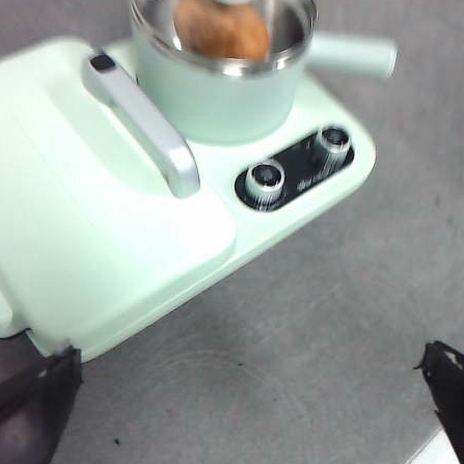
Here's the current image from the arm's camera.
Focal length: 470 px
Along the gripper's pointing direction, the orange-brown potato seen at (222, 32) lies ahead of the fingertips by 32.0 centimeters.
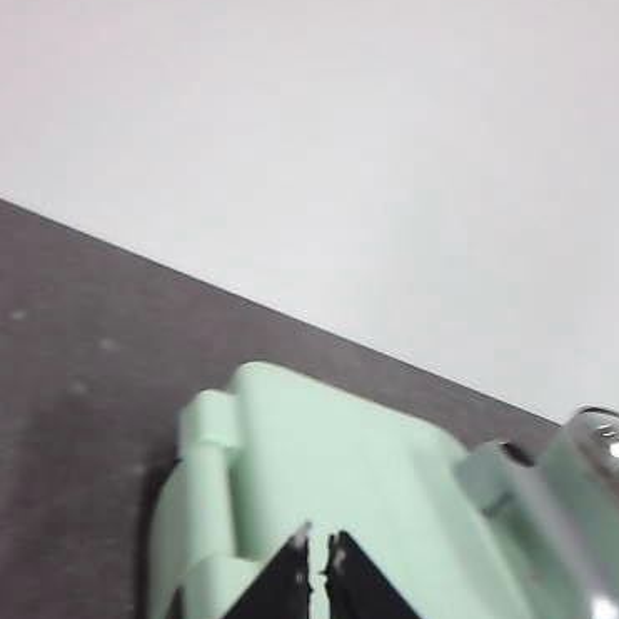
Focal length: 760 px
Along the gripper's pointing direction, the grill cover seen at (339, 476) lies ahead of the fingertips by 23.1 centimeters.
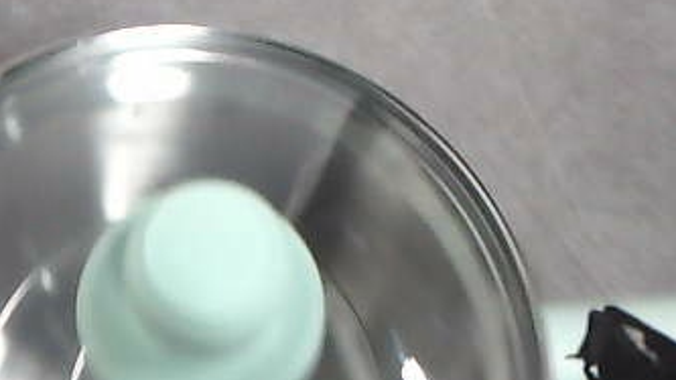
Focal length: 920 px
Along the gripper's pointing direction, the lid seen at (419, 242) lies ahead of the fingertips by 10.0 centimeters.
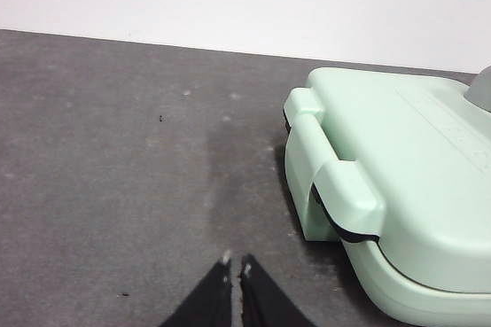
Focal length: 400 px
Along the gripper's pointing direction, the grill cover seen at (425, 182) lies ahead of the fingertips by 11.3 centimeters.
